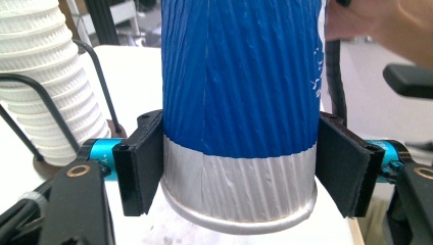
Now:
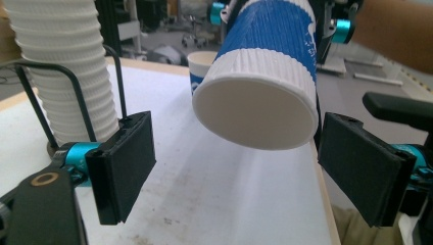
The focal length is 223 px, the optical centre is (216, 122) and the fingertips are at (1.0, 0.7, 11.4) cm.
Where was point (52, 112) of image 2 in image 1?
[27, 127]
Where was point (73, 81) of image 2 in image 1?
[39, 91]
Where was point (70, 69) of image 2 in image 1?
[34, 78]
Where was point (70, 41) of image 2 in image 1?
[27, 43]
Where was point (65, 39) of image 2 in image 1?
[20, 41]
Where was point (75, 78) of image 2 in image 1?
[41, 87]
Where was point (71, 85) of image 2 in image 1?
[39, 96]
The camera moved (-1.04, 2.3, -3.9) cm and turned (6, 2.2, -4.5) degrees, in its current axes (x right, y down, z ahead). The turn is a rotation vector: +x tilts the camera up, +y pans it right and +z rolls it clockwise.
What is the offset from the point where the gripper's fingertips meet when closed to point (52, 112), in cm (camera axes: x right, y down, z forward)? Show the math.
Same point in image 1: (27, 127)
Lens distortion: small
Without the rotation = (27, 127) rotated by (-6, -2.2, 4.5) degrees = (10, 135)
Disparity in x = 10 - 52 = -42 px
Pixels from centre = 10 - 216 = -206 px
Depth = (focal length · move right - pixels from centre · move ahead) / disparity = (223 · (-1.04) - (-206) · (-3.9)) / (-42) = (-231.92 - 803.4) / (-42) = -1035.32 / (-42) = 24.7 cm
Right of the camera ≈ -18.4 cm
Down from the camera ≈ -1.1 cm
From the fingertips = (right, down, depth) - fingertips = (-18.4, -1.1, 24.7) - (1.0, 0.7, 11.4) = (-19.4, -1.8, 13.3) cm
Between the fingers? no
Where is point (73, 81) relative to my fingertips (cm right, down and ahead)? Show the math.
Same point in image 1: (39, 91)
Lens distortion: small
Without the rotation = (39, 91) rotated by (-6, -2.2, 4.5) degrees = (29, 100)
Disparity in x = 29 - 73 = -44 px
Pixels from centre = 29 - 216 = -187 px
Depth = (focal length · move right - pixels from centre · move ahead) / disparity = (223 · (-1.04) - (-187) · (-3.9)) / (-44) = (-231.92 - 729.3) / (-44) = -961.22 / (-44) = 21.8 cm
Right of the camera ≈ -14.2 cm
Down from the camera ≈ -4.1 cm
From the fingertips = (right, down, depth) - fingertips = (-14.2, -4.1, 21.8) - (1.0, 0.7, 11.4) = (-15.2, -4.8, 10.4) cm
Between the fingers? no
